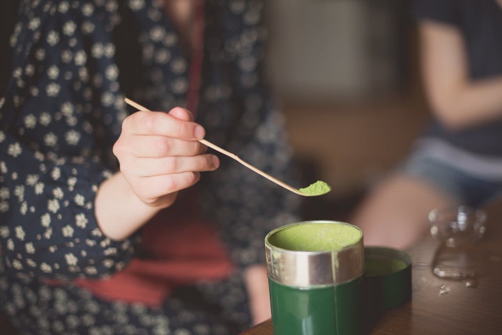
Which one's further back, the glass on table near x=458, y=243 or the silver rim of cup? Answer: The glass on table.
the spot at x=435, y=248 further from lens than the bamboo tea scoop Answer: Yes.
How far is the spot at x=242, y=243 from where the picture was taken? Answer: ~1001 mm.
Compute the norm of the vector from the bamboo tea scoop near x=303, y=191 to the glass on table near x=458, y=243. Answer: ~205 mm.
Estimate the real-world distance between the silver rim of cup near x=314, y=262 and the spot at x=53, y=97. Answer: ~348 mm.
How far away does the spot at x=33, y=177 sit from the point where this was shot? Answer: ~736 mm.
